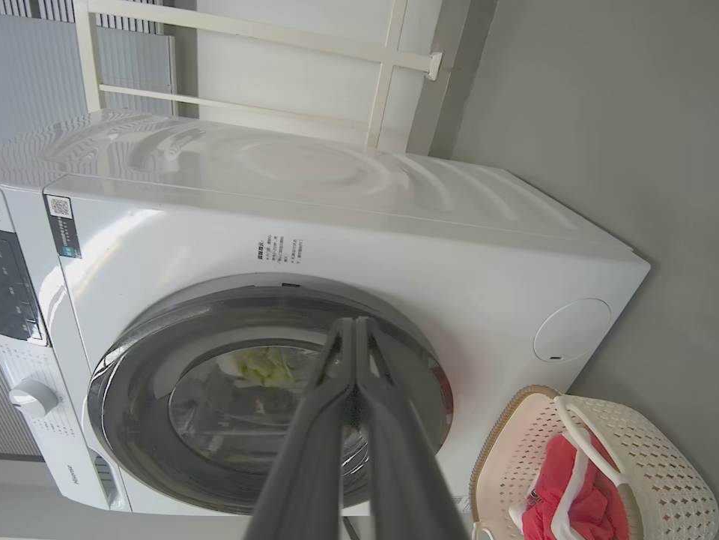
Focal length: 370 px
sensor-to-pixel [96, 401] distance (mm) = 386
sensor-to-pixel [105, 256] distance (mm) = 354
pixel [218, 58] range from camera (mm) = 963
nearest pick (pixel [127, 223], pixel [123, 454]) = pixel [127, 223]
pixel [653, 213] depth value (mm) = 478
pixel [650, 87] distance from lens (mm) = 499
